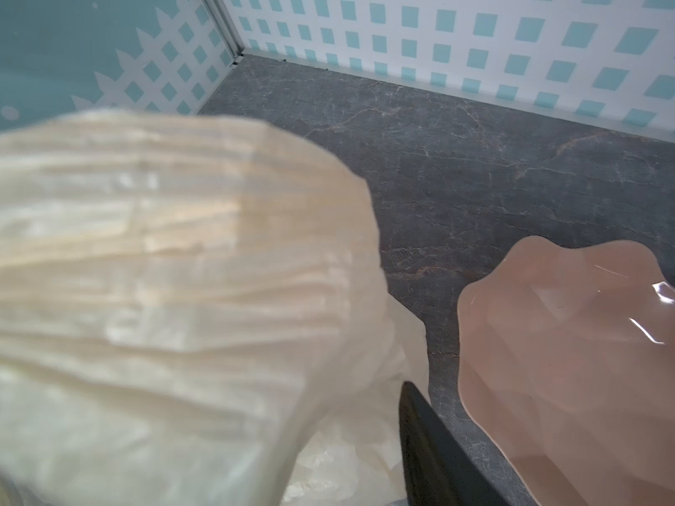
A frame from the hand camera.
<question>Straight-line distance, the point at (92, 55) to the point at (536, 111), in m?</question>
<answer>~0.801 m</answer>
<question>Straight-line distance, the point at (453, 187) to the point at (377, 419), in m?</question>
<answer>~0.367 m</answer>
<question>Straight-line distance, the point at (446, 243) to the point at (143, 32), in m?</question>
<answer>~0.706 m</answer>
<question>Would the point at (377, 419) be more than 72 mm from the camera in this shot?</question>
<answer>yes</answer>
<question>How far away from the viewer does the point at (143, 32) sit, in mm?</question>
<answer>~557 mm</answer>
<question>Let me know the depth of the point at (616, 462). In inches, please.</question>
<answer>~11.2 in</answer>
